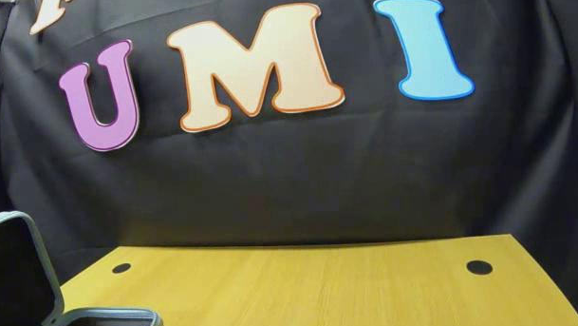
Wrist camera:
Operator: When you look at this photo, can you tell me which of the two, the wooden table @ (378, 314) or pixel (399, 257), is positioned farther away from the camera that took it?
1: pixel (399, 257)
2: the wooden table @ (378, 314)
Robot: 1
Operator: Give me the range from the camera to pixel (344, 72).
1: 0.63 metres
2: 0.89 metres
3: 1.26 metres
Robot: 1
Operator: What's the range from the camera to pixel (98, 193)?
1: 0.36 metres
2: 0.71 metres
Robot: 2
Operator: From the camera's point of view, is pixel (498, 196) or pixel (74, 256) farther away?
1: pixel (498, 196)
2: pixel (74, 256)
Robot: 2
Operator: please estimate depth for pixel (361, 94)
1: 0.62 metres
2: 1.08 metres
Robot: 1
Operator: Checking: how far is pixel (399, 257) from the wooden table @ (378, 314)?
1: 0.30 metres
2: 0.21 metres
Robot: 2
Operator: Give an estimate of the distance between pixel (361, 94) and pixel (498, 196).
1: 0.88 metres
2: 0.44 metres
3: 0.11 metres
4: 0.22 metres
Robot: 2
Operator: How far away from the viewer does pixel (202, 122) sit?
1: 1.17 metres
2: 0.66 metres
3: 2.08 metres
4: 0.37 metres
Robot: 2
